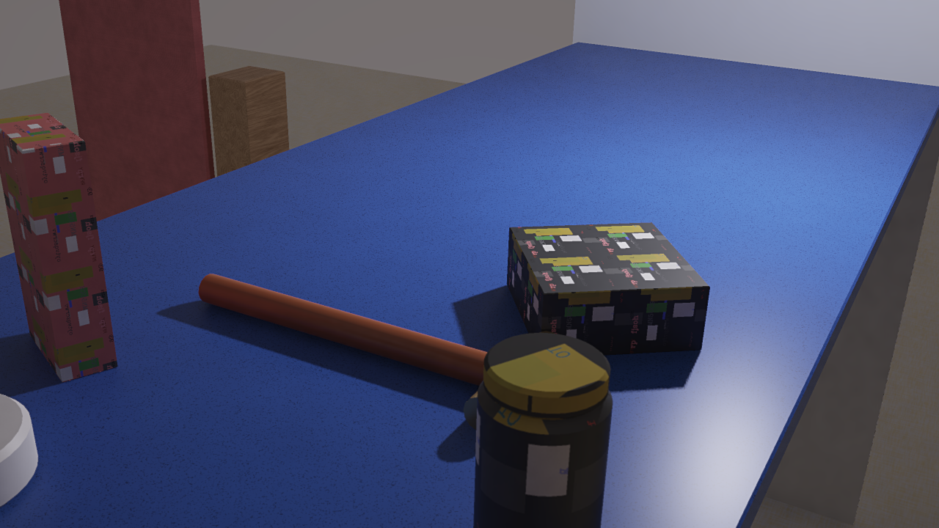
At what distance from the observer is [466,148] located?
4.057 feet

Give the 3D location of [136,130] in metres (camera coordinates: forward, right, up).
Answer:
(3.039, -1.074, 0.431)

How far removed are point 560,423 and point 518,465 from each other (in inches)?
1.17

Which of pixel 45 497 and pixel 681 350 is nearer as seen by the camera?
pixel 45 497

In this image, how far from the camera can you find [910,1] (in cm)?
162.1

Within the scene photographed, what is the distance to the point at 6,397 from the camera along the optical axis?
1.954 ft

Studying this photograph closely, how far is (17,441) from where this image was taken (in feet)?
1.827

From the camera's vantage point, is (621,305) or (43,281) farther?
(621,305)

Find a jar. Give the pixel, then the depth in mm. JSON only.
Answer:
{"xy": [542, 434], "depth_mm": 433}

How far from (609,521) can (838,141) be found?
0.929 metres

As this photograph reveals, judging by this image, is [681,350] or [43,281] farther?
[681,350]

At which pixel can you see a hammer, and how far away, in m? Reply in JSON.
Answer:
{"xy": [351, 331], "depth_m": 0.722}

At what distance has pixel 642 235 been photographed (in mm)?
816

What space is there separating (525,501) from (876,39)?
4.894 ft

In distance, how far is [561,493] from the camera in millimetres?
447

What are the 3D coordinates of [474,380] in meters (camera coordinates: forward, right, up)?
(0.679, 0.003, -0.084)

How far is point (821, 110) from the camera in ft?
4.816

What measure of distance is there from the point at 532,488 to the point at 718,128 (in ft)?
3.322

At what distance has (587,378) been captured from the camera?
44.1 cm
